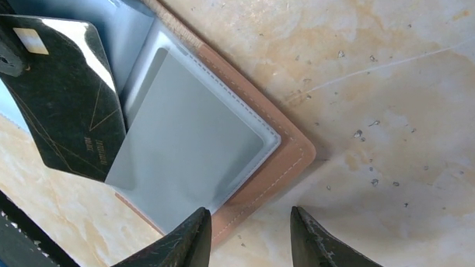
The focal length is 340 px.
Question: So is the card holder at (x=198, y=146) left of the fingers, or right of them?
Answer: left

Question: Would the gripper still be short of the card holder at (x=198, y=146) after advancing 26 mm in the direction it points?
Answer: nope

